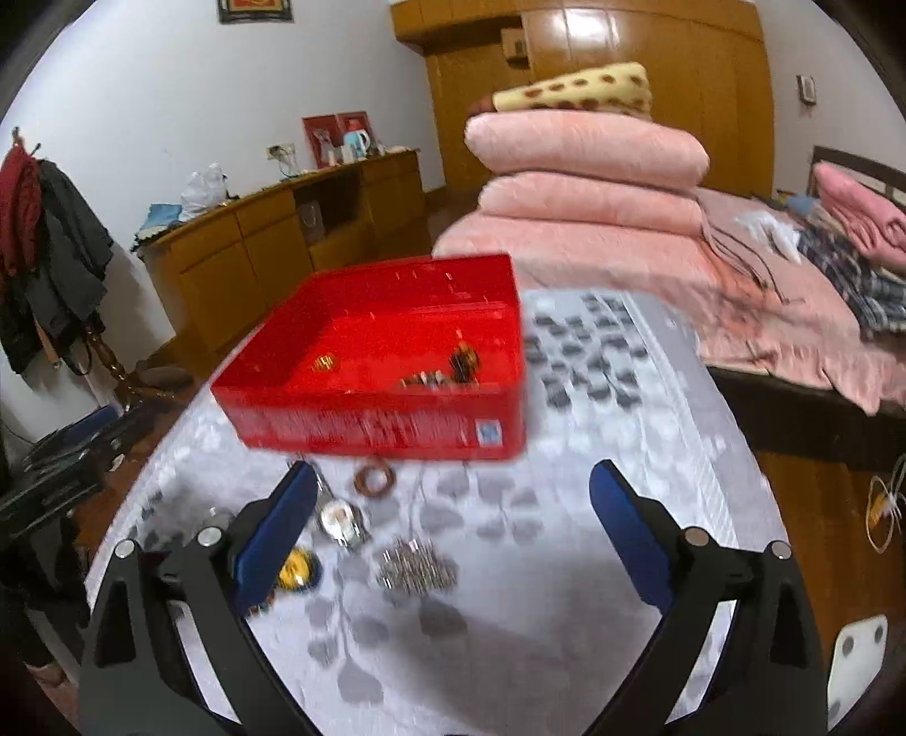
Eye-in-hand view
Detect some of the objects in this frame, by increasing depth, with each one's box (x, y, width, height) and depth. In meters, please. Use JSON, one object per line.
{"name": "yellow round object", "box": [278, 547, 39, 43], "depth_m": 0.170}
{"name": "silver metal jewelry", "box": [377, 538, 80, 58], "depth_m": 0.177}
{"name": "silver metal jewelry", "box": [309, 461, 61, 91], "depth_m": 0.201}
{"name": "brown ring", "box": [353, 458, 43, 40], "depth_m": 0.227}
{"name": "small gold object", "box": [400, 370, 50, 19], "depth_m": 0.297}
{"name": "small gold object", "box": [450, 342, 30, 42], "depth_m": 0.304}
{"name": "small gold object", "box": [313, 354, 23, 18], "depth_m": 0.346}
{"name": "red box", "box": [212, 255, 313, 205], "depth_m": 0.347}
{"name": "rolled pink blanket", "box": [465, 110, 245, 80], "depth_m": 0.643}
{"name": "rolled pink blanket", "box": [479, 172, 224, 65], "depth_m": 0.804}
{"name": "white plastic bag", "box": [179, 163, 48, 59], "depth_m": 1.150}
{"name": "wooden cabinet", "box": [139, 151, 291, 226], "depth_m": 1.268}

